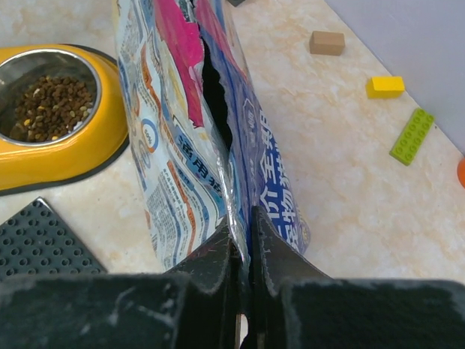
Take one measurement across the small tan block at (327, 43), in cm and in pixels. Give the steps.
Actual size: about 5.5 cm
Opposite edges: (310, 42), (344, 44)
Size in the image = sqrt((344 - 310)^2 + (44 - 42)^2) = 34 px
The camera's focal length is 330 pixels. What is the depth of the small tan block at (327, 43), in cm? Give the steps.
Depth = focal length * actual size / size in the image = 330 * 5.5 / 34 = 53.4 cm
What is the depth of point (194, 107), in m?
0.122
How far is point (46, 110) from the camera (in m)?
0.420
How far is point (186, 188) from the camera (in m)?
0.192
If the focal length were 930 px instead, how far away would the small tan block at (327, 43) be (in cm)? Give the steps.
Depth = focal length * actual size / size in the image = 930 * 5.5 / 34 = 150.4 cm
